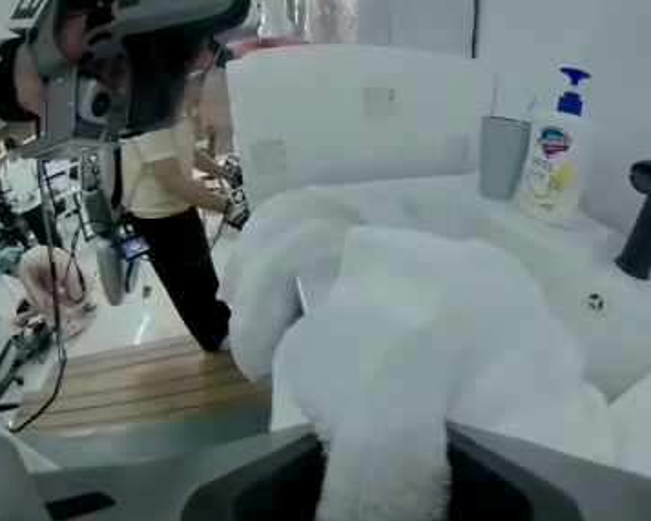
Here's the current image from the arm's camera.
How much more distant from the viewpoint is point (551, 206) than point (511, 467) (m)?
I'd say 0.228 m.

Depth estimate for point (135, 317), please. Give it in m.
1.804 m or so.

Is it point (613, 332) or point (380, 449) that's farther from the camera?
Point (613, 332) is deeper.

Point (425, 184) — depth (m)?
Somewhere near 0.443 m.

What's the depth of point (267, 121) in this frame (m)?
Somewhere near 0.451 m.

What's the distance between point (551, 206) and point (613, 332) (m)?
0.180 m or so.

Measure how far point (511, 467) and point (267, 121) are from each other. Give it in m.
Close to 0.519 m.

